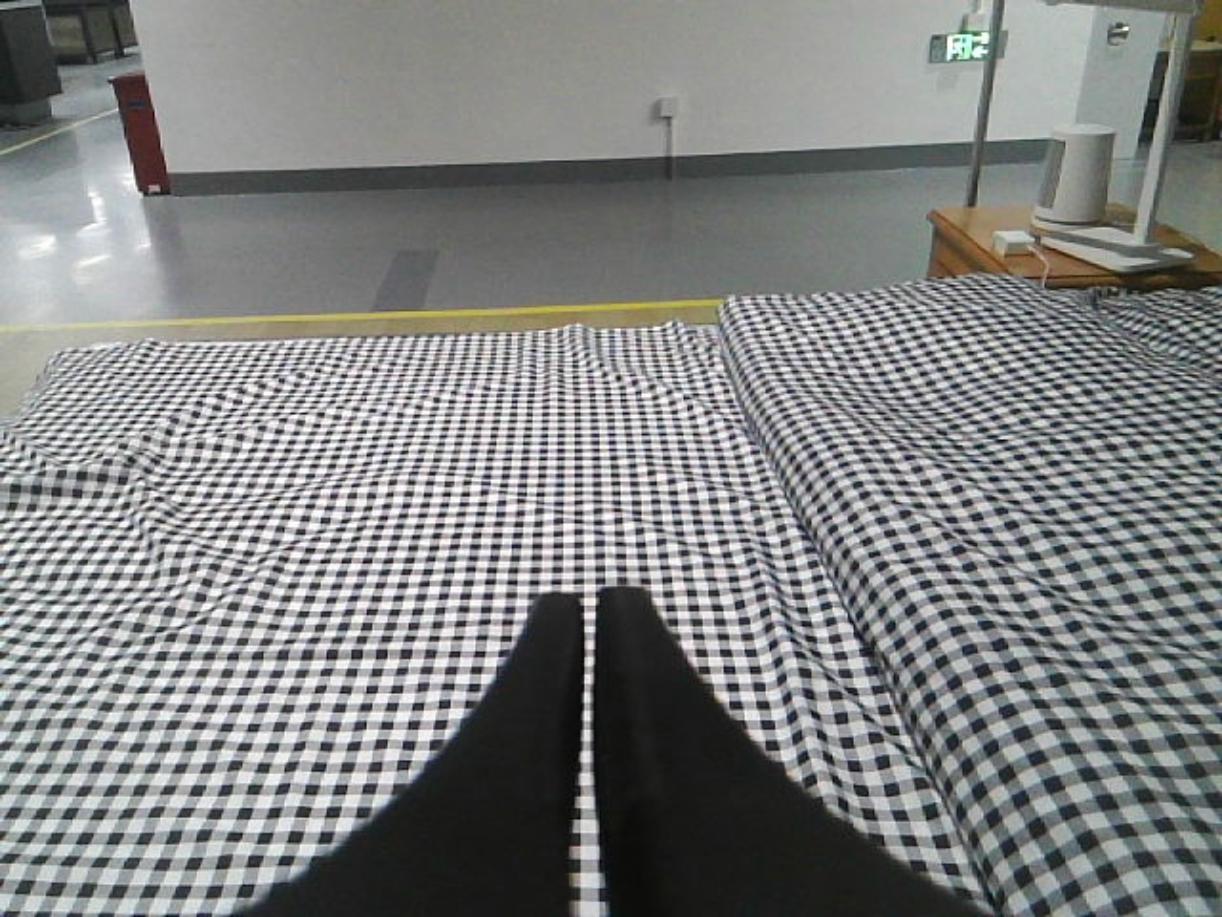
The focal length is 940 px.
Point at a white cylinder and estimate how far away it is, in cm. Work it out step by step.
Location: (1075, 170)
Opposite edges: (1068, 225), (1080, 124)
Size in the image = √((1080 − 1068)² + (225 − 124)²) = 102 px
Physical size ≈ 18.7 cm
Depth = focal length × physical size ÷ size in the image = 940 × 18.7 ÷ 102 = 172.3 cm
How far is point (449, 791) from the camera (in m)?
0.075
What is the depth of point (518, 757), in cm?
7.9
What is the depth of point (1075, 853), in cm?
53.5
